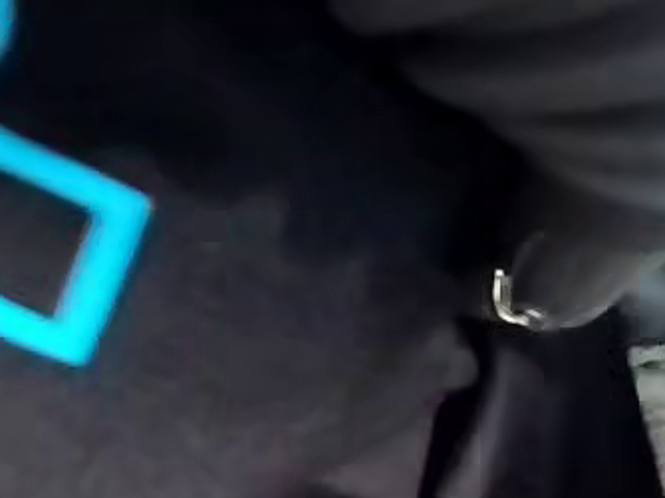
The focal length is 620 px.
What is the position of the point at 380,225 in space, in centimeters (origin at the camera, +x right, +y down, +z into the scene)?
(0.6, -0.3, 8.1)

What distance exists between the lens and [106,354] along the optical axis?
70 millimetres

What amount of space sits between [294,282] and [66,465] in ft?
0.118

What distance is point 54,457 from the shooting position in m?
0.068

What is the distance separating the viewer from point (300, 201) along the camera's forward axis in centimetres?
7.8

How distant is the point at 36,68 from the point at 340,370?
5.1cm

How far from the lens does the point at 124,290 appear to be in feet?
0.232

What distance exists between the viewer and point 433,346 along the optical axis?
0.081m

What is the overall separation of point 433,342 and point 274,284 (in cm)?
2.2

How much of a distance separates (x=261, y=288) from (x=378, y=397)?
0.067 ft

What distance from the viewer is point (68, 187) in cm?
7.0

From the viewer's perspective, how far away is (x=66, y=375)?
0.068 meters

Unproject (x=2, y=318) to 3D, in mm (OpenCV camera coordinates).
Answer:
(-38, 8, 67)

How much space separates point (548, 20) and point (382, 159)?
1.26 inches

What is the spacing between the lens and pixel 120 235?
7.1 centimetres

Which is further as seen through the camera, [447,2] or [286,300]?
[286,300]

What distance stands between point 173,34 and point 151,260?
2.7cm

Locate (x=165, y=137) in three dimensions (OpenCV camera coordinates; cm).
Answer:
(-2.0, -1.3, 7.4)

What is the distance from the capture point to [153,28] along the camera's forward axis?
0.077 m

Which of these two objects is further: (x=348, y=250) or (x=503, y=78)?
(x=348, y=250)
